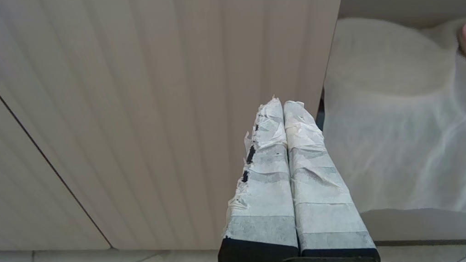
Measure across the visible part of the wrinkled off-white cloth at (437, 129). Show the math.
True size: about 36.8 cm
Opposite edges: (436, 208), (439, 26)
Size in pixels = sqrt((439 - 436)^2 + (208 - 26)^2) = 182 px
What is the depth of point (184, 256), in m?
0.744
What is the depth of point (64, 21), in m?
0.308
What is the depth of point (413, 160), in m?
0.505
